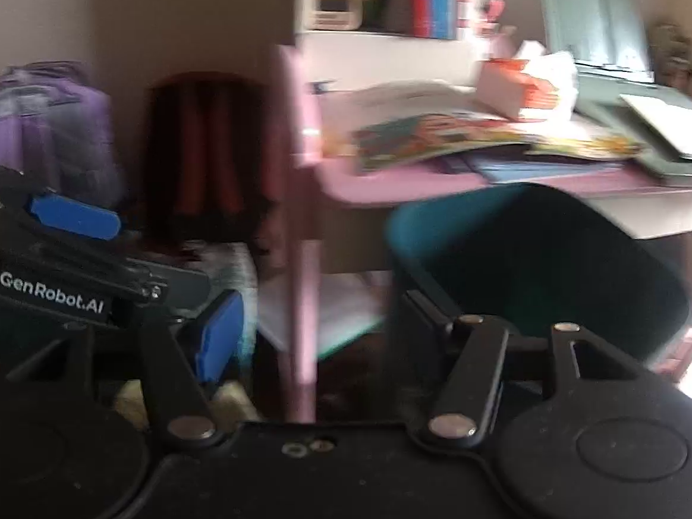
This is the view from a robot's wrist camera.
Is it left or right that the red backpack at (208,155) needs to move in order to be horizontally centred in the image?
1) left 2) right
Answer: 2
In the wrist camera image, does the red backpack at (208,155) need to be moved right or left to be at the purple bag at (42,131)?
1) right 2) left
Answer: 2
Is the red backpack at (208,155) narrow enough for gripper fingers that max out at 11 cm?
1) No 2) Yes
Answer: 1
